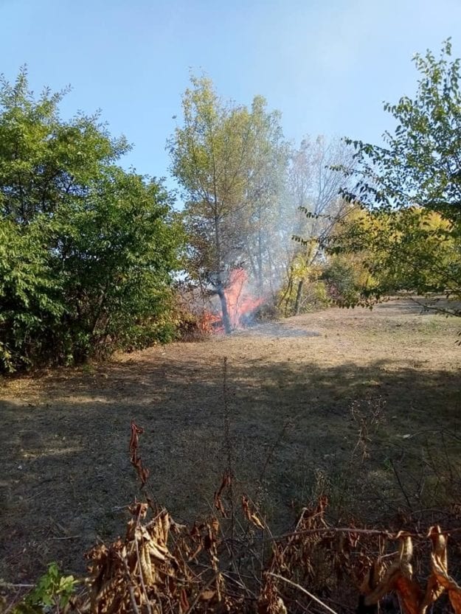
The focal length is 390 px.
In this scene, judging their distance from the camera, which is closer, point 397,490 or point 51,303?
point 397,490

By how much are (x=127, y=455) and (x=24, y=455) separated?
0.88 metres

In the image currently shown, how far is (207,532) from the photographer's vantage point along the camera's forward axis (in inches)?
50.8

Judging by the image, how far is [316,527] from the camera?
1403 millimetres

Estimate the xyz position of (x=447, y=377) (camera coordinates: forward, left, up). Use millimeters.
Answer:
(5301, -2979, -973)

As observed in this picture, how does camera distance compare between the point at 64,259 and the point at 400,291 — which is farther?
the point at 64,259

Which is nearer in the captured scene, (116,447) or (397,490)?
(397,490)

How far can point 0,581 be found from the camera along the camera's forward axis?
0.98 meters

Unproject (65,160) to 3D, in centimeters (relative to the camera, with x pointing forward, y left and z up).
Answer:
(557, 239, 212)

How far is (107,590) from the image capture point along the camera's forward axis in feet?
2.67

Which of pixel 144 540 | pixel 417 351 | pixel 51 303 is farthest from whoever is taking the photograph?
pixel 417 351

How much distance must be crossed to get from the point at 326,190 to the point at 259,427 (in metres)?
12.8

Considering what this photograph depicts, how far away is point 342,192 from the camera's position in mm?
4336

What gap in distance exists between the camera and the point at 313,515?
1.33m

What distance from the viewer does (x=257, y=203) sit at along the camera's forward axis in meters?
14.3

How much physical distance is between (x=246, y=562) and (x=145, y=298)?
187 inches

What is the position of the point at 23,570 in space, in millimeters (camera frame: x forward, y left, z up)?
(2059, 1106, -1405)

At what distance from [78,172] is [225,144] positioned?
829cm

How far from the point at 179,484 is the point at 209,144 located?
466 inches

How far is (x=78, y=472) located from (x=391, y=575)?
2.88m

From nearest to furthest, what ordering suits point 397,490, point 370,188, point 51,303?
point 397,490 → point 370,188 → point 51,303

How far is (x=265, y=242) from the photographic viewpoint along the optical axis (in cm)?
1518

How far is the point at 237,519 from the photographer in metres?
2.30
